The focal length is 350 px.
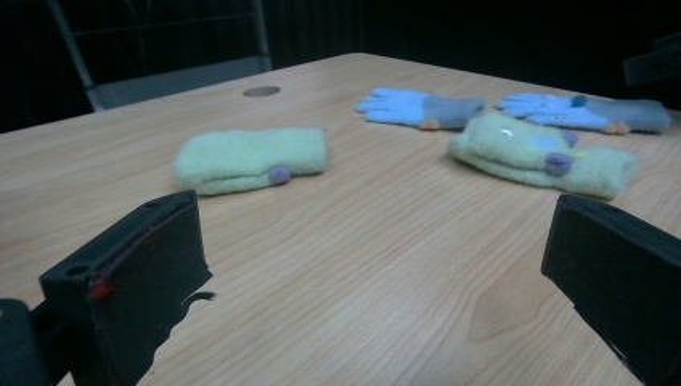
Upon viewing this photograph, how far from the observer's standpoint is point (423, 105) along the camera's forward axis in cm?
35.6

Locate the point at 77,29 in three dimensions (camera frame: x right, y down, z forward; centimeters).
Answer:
(-103.4, -64.4, 136.1)

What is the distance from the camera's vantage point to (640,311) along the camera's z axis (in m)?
0.065

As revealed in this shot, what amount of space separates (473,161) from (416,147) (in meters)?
0.057

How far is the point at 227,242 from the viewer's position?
0.206 m

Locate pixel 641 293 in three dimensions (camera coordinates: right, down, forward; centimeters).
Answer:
(5.6, 1.9, 6.5)

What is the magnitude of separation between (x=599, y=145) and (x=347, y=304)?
263mm

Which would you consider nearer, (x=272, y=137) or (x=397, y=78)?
(x=272, y=137)

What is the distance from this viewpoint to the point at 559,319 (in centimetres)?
15.2

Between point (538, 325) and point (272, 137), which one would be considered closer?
point (538, 325)

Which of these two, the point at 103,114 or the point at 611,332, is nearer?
the point at 611,332

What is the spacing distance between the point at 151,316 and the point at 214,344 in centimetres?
8.8

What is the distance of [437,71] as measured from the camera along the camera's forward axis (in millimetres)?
506

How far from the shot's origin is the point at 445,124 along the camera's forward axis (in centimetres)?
32.1

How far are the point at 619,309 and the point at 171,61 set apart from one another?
184.2 cm

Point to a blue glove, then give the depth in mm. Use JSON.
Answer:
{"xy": [418, 106], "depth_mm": 354}

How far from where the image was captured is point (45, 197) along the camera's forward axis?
260mm

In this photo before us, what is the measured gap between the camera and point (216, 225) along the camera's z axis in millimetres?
219
